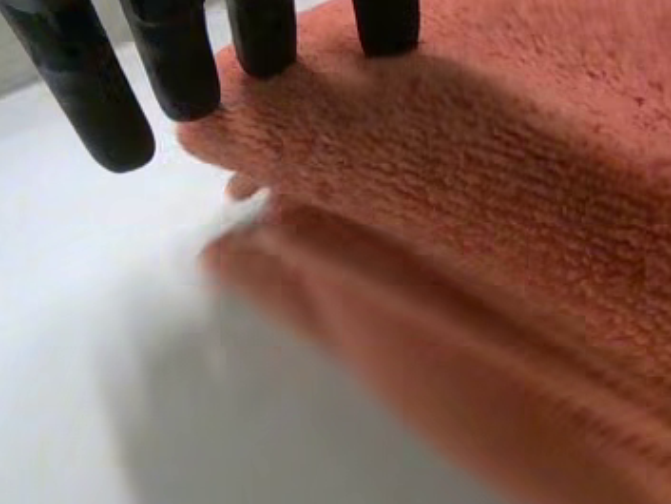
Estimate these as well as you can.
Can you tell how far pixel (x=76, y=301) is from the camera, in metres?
0.345 m
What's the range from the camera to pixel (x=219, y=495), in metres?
0.246 m
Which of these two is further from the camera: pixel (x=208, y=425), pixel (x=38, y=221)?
Pixel (x=38, y=221)
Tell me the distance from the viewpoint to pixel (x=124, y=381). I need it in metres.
0.299 m
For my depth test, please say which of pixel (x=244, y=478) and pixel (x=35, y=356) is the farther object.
Pixel (x=35, y=356)
